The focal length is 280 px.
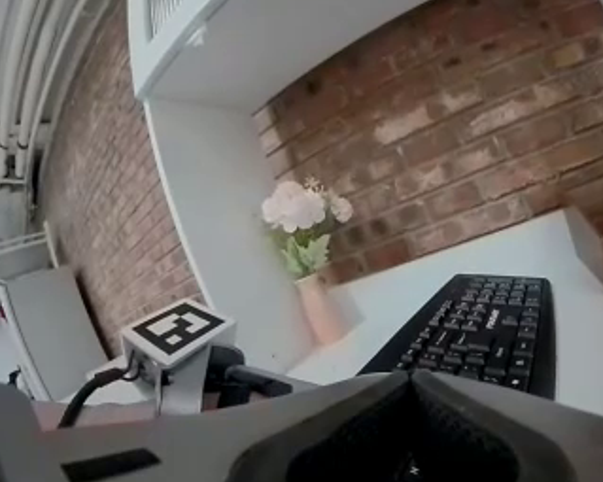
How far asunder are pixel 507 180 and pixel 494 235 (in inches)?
4.76

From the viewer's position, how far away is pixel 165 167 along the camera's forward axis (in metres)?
0.468

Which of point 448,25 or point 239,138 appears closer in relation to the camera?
point 448,25

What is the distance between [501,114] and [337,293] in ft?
1.577

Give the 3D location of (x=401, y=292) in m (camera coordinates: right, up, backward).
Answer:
(0.183, -0.099, -0.512)

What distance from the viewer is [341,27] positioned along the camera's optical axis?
1.409ft

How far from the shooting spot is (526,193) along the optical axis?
40.0 centimetres

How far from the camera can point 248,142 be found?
624 mm

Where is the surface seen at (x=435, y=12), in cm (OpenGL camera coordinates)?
(22.4, 45.6, -42.4)

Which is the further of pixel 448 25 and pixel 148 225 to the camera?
pixel 148 225

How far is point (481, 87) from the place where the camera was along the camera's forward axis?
1.344 feet

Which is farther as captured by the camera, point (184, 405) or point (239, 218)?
point (239, 218)

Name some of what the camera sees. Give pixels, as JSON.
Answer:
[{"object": "keyboard", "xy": [482, 329]}]

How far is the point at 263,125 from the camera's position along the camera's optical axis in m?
0.729

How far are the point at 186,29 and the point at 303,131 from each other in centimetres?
35.1

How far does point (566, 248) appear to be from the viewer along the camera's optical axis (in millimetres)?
316

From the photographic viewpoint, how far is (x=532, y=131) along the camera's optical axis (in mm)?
370

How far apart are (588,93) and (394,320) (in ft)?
1.826
